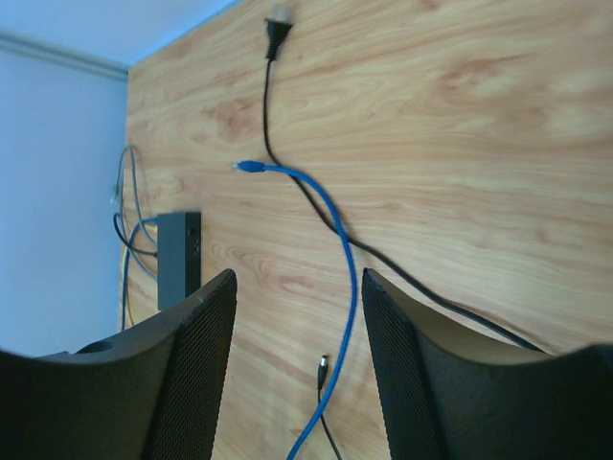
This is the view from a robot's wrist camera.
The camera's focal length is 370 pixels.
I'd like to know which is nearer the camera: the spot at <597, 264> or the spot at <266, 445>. The spot at <597, 264>
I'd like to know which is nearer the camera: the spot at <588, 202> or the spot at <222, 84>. The spot at <588, 202>
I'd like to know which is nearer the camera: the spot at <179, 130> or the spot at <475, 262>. The spot at <475, 262>
